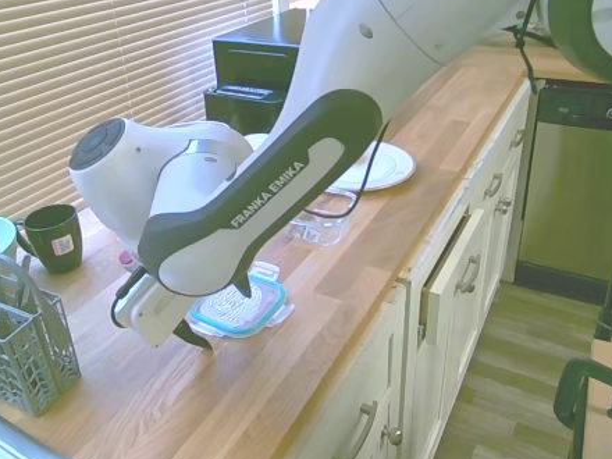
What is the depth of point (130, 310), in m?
0.612
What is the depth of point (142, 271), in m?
0.622
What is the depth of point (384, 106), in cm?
41.6
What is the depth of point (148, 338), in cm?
63.8
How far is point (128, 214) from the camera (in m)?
0.548
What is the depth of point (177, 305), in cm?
66.1
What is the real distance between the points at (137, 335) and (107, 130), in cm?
25.0
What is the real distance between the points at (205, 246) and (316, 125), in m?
0.144
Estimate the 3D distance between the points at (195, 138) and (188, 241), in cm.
12.4
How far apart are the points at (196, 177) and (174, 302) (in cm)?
22.0
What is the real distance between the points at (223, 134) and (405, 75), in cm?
20.9
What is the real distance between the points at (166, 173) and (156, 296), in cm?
17.8
